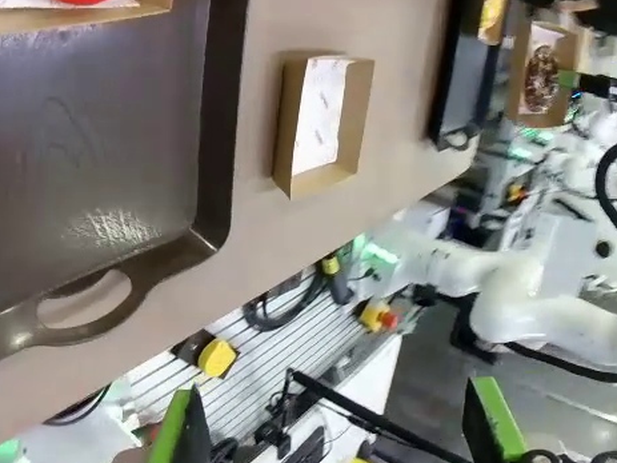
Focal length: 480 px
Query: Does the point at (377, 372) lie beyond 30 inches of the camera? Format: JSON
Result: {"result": true}
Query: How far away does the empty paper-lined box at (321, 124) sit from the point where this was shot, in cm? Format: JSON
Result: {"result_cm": 54.2}
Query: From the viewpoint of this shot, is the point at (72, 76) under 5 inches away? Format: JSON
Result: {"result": false}
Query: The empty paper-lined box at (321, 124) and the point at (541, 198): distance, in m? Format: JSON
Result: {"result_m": 2.436}
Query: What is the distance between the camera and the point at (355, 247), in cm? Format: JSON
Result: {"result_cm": 105.2}
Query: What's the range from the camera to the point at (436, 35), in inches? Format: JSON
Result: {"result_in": 28.4}
